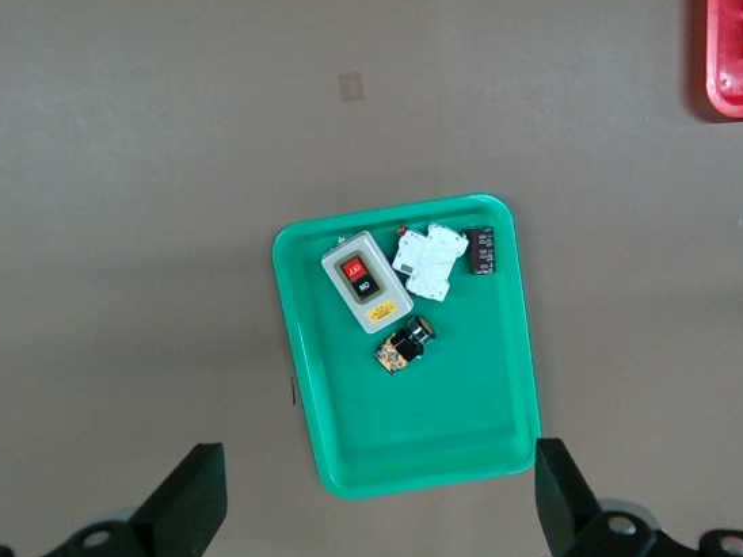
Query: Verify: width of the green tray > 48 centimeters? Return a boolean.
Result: False
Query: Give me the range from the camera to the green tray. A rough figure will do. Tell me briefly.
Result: Close to 63 centimeters.
